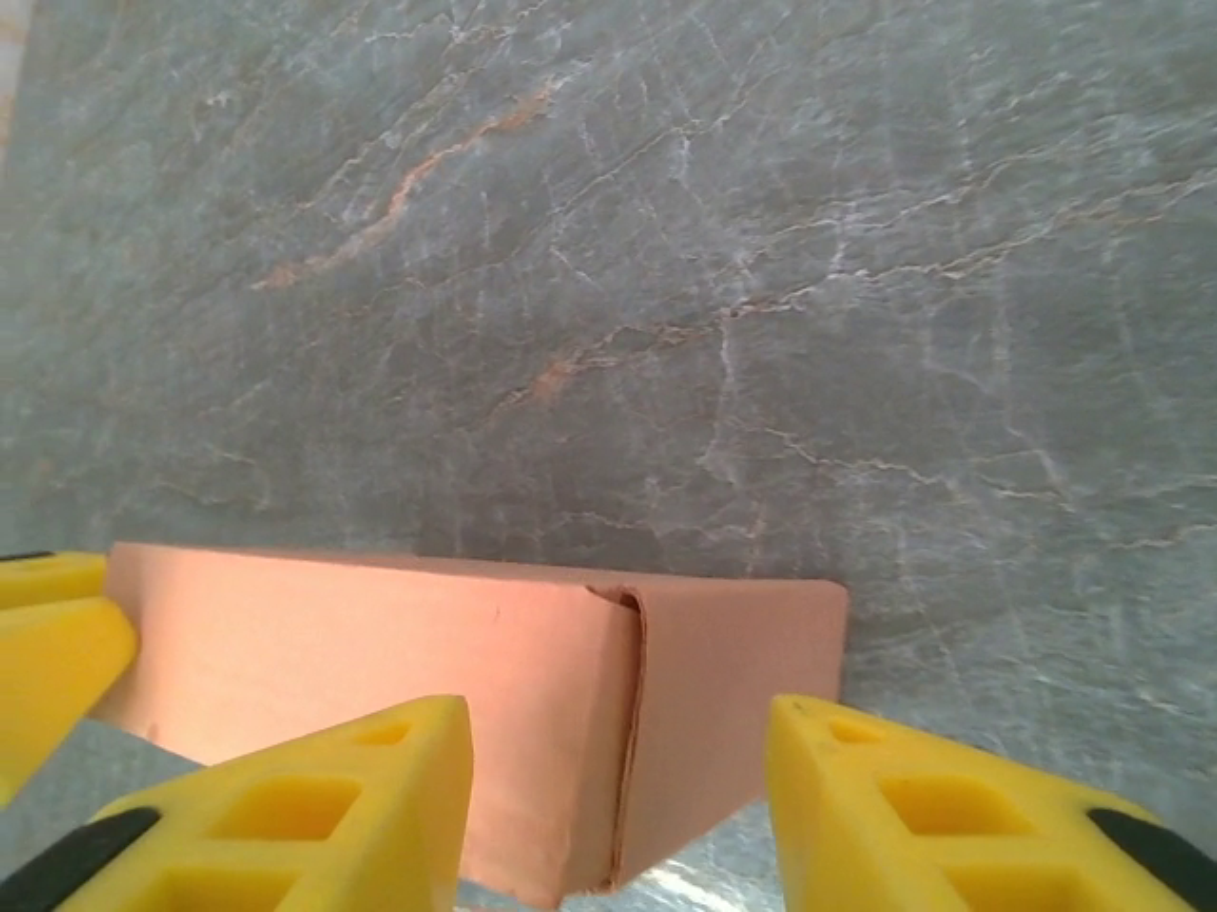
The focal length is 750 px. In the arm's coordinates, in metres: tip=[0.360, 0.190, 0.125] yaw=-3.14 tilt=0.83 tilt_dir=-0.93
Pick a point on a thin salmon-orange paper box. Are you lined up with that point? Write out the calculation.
Thin salmon-orange paper box: pixel (618, 692)
Where the gripper would land if it went straight down: (686, 709)
Offset right in the image ≈ -0.004 m
Offset up in the image ≈ 0.003 m
Image right, in the arm's axes = (cos(yaw), sin(yaw)) = (cos(-3.14), sin(-3.14)) = (-1.000, -0.002)
Image up, in the arm's axes = (-sin(yaw), cos(yaw)) = (0.002, -1.000)
Move = offset right × image right + offset up × image up = -0.004 × (-1.000, -0.002) + 0.003 × (0.002, -1.000) = (0.004, -0.003) m
Goal = tip + move = (0.360, 0.190) + (0.004, -0.003) = (0.364, 0.187) m
Distance to move = √(0.004² + (-0.003)²) = 0.005 m
Lined up (within 0.02 m)? 0.005 < 0.02, so yes
